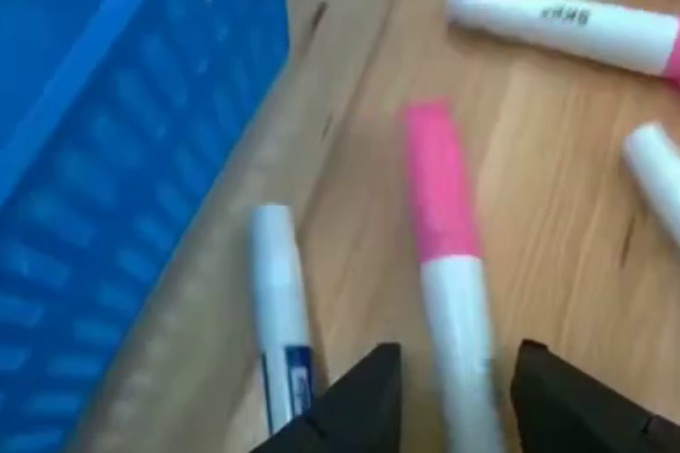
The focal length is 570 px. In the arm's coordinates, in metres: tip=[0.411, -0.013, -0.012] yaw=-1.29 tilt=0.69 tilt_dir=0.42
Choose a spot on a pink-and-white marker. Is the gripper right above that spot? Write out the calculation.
Pink-and-white marker: at (447, 286)
Where the gripper would land: (462, 371)
Gap right in the image ~ -0.002 m
Gap up in the image ~ 0.013 m
Image right, in the arm's axes = (cos(yaw), sin(yaw)) = (cos(-1.29), sin(-1.29)) = (0.277, -0.961)
Image up, in the arm's axes = (-sin(yaw), cos(yaw)) = (0.961, 0.277)
Move = gap right * image right + gap up * image up = -0.002 * (0.277, -0.961) + 0.013 * (0.961, 0.277) = (0.012, 0.006) m
Target = tip + move = (0.411, -0.013) + (0.012, 0.006) = (0.423, -0.007) m
Distance to move = sqrt(0.012**2 + 0.006**2) = 0.013 m
Lined up (within 0.02 m)? 0.013 < 0.02, so yes
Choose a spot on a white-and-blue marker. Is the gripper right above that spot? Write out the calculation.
White-and-blue marker: at (278, 311)
Where the gripper would land: (462, 371)
Gap right in the image ~ -0.033 m
Gap up in the image ~ 0.011 m
Image right, in the arm's axes = (cos(yaw), sin(yaw)) = (cos(-1.29), sin(-1.29)) = (0.277, -0.961)
Image up, in the arm's axes = (-sin(yaw), cos(yaw)) = (0.961, 0.277)
Move = gap right * image right + gap up * image up = -0.033 * (0.277, -0.961) + 0.011 * (0.961, 0.277) = (0.001, 0.035) m
Target = tip + move = (0.411, -0.013) + (0.001, 0.035) = (0.412, 0.022) m
Distance to move = sqrt(0.001**2 + 0.035**2) = 0.035 m
Lined up (within 0.02 m)? 0.035 >= 0.02, so no
